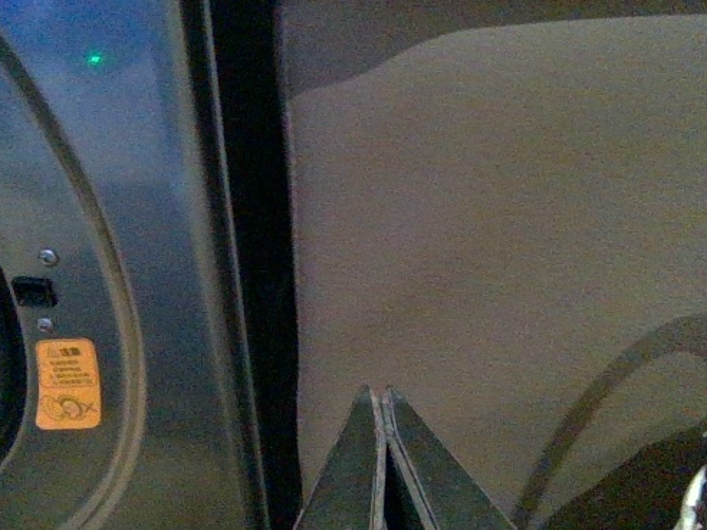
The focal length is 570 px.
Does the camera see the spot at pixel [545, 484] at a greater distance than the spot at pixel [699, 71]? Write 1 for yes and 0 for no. 1
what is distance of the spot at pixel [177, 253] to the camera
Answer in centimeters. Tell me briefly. 24.2cm.
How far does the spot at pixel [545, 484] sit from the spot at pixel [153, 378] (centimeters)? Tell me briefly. Around 21.8cm, point to point.
